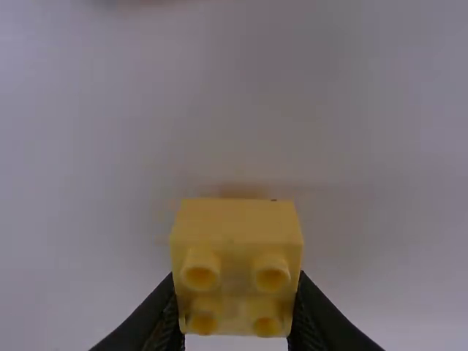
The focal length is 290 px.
1. For the fingertips to meet the block, what sideways, vertical and forward/back shift is required (centimetres)?
0.0 centimetres left, then 2.8 centimetres up, then 1.5 centimetres back
